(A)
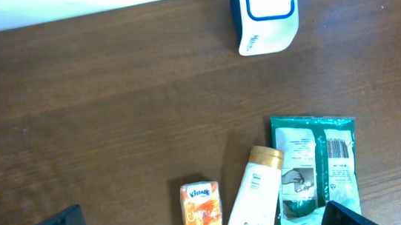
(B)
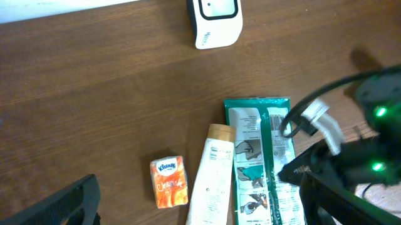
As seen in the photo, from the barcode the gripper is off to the left.
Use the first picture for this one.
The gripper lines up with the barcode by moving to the right.
